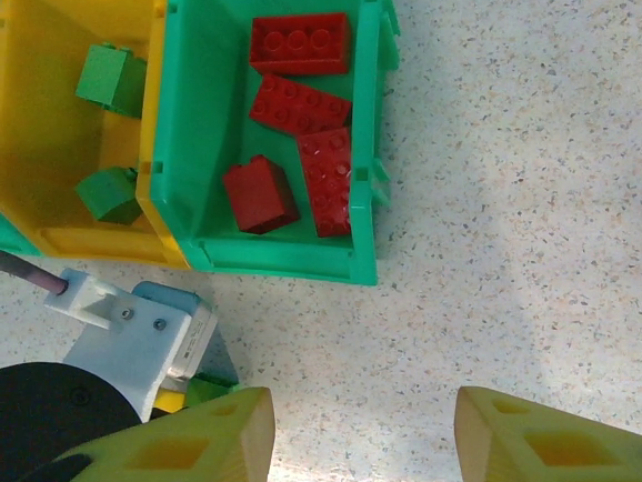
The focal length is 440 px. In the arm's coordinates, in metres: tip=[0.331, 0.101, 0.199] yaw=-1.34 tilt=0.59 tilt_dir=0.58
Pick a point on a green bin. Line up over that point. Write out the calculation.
Green bin: pixel (222, 121)
Going straight down, the gripper lands at: (427, 327)
Offset right in the picture ≈ -0.125 m
Offset up in the picture ≈ 0.133 m
Picture right, in the arm's axes = (cos(yaw), sin(yaw)) = (cos(-1.34), sin(-1.34)) = (0.229, -0.973)
Picture up, in the arm's axes = (-sin(yaw), cos(yaw)) = (0.973, 0.229)
Move = offset right × picture right + offset up × picture up = -0.125 × (0.229, -0.973) + 0.133 × (0.973, 0.229) = (0.101, 0.152) m
Goal = tip + move = (0.331, 0.101) + (0.101, 0.152) = (0.432, 0.253) m
Length of the move = √(0.101² + 0.152²) = 0.182 m
Already lined up (within 0.02 m)? 0.182 ≥ 0.02, so no
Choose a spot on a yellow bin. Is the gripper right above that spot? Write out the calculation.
Yellow bin: pixel (67, 144)
Going straight down, the gripper lands at: (427, 327)
Offset right in the picture ≈ -0.248 m
Offset up in the picture ≈ 0.128 m
Picture right, in the arm's axes = (cos(yaw), sin(yaw)) = (cos(-1.34), sin(-1.34)) = (0.229, -0.973)
Picture up, in the arm's axes = (-sin(yaw), cos(yaw)) = (0.973, 0.229)
Move = offset right × picture right + offset up × picture up = -0.248 × (0.229, -0.973) + 0.128 × (0.973, 0.229) = (0.068, 0.271) m
Goal = tip + move = (0.331, 0.101) + (0.068, 0.271) = (0.399, 0.372) m
Length of the move = √(0.068² + 0.271²) = 0.279 m
Lined up (within 0.02 m)? 0.279 ≥ 0.02, so no
